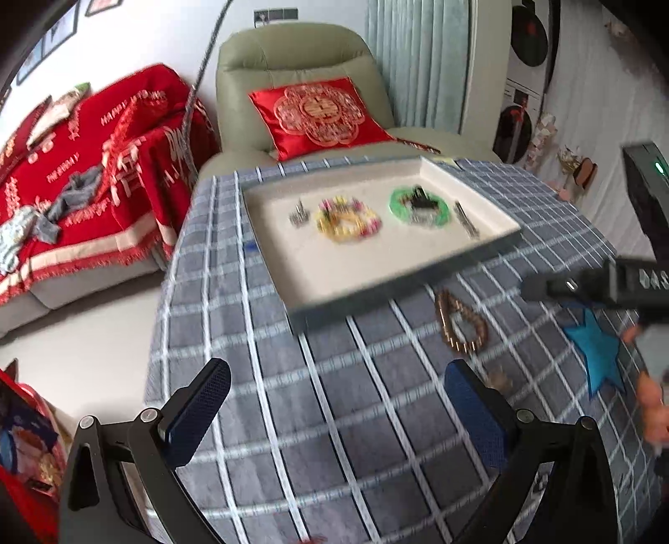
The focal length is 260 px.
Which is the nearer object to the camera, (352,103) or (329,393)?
(329,393)

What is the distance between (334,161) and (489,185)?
0.295 meters

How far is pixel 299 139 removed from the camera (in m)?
0.715

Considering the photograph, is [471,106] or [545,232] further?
[471,106]

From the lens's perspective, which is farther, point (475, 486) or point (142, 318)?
point (142, 318)

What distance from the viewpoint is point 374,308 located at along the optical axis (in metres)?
0.208

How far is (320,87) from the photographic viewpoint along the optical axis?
0.758 meters

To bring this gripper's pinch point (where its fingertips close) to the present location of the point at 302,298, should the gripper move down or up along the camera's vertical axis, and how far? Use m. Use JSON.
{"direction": "up", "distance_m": 0.024}

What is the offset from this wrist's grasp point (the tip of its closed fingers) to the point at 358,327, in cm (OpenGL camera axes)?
(1.7, 0.3, -6.8)

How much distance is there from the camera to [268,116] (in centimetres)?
73.8

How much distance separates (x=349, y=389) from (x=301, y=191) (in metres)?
0.265

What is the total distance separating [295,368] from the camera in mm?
176

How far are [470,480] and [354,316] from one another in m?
0.154

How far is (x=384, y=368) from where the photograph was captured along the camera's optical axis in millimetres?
175

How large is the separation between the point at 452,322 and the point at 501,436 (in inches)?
5.93

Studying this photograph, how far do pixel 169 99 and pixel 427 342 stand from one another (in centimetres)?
146.0

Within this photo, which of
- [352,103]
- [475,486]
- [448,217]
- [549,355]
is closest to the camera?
[475,486]

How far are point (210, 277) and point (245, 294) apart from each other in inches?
1.88

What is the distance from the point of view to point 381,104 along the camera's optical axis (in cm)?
96.1

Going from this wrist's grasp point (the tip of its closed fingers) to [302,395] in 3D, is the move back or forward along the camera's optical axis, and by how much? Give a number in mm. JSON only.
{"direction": "forward", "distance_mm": 32}

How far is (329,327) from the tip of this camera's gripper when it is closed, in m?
0.068

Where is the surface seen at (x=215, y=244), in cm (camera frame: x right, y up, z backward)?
(-14.0, 4.7, -26.9)

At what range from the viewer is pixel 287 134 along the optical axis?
2.354 ft

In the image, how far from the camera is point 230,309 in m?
0.211

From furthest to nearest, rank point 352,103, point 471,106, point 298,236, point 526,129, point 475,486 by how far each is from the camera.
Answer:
1. point 526,129
2. point 471,106
3. point 352,103
4. point 298,236
5. point 475,486

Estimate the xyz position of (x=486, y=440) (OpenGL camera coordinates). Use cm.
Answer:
(5.0, -5.1, -6.4)

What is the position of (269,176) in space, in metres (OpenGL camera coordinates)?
(-0.113, 0.181, -0.389)
